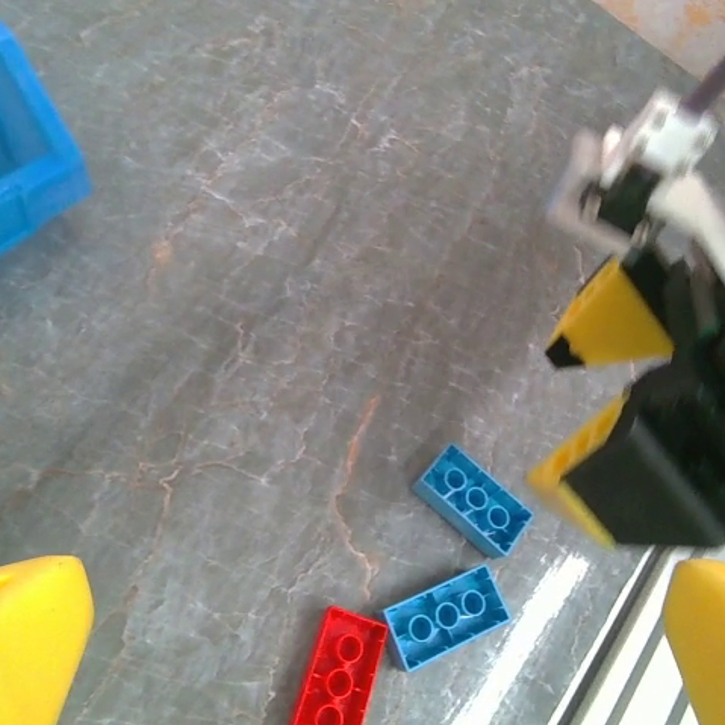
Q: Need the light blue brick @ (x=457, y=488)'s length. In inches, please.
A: 2.5
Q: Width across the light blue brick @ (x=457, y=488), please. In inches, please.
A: 1.4
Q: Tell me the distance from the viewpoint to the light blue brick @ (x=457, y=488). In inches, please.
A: 13.6
